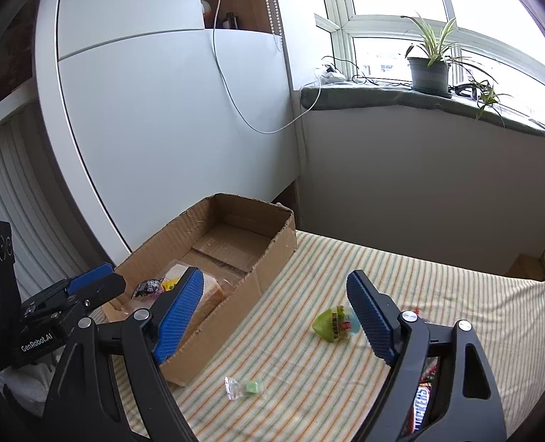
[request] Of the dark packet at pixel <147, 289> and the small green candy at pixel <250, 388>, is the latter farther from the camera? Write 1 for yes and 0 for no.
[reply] 0
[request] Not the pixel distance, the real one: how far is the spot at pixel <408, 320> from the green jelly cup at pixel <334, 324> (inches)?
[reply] 5.9
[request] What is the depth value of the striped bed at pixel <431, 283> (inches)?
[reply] 8.6
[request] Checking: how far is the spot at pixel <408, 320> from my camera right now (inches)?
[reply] 2.6
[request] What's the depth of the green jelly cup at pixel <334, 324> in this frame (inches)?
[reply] 7.9
